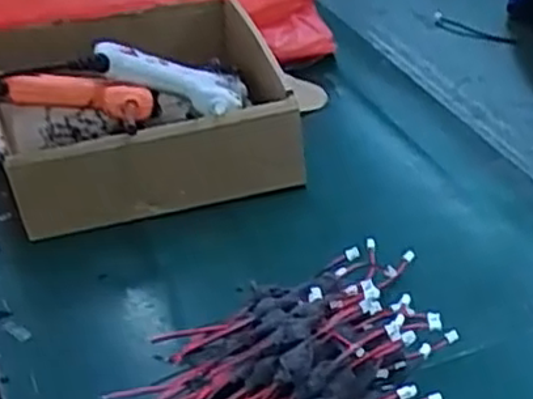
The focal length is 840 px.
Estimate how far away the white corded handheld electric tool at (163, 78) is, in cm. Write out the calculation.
Opposite edges: (94, 60), (247, 102)
Actual span across the view ≈ 12.3 cm
Span in pixels = √((247 − 94)² + (102 − 60)²) = 159 px
Depth = focal length × actual span ÷ span in pixels = 840 × 12.3 ÷ 159 = 65.0 cm
